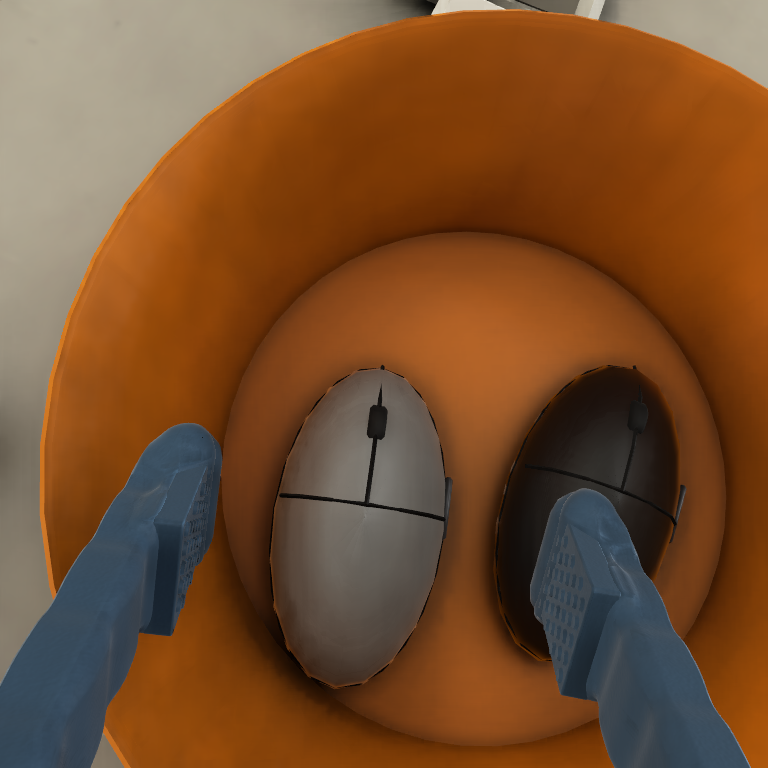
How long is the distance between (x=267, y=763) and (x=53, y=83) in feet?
0.88

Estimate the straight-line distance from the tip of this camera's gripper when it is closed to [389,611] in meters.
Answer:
0.07

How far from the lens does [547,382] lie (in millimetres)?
286

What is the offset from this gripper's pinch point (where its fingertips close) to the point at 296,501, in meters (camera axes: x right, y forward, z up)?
(-0.028, 0.066, -0.006)

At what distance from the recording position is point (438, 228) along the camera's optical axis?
29.3cm

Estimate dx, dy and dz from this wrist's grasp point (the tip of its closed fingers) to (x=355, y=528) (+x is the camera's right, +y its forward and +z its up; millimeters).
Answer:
(-8, 56, -13)

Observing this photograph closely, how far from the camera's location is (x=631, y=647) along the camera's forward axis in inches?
4.97

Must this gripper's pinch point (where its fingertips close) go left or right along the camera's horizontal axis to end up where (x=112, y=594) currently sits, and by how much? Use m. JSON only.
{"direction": "left", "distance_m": 0.042}

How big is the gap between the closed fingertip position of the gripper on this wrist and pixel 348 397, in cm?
8.4

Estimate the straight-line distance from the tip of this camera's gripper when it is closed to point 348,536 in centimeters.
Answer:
5.9

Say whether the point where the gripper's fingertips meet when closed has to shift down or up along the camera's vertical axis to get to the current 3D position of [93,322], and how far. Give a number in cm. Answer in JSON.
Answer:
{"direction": "up", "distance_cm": 4.9}

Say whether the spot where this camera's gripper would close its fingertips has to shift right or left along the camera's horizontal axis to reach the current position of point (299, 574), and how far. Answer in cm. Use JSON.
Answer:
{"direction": "left", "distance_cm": 2.6}

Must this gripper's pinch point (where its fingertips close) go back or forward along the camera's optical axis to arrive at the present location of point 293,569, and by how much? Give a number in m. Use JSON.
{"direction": "forward", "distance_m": 0.061}

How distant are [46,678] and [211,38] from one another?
28.5cm

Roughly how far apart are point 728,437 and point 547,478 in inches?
3.40

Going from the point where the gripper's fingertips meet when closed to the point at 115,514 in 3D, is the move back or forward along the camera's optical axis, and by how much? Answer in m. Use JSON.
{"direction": "back", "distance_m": 0.039}

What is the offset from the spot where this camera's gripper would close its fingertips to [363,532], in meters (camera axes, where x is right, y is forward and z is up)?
(-0.006, 0.056, -0.014)

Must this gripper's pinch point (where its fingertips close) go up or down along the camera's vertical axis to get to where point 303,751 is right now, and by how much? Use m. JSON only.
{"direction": "down", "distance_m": 0.077}

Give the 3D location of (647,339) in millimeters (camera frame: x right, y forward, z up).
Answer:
(107, 293, 18)

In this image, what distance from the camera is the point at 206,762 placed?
18.4 centimetres
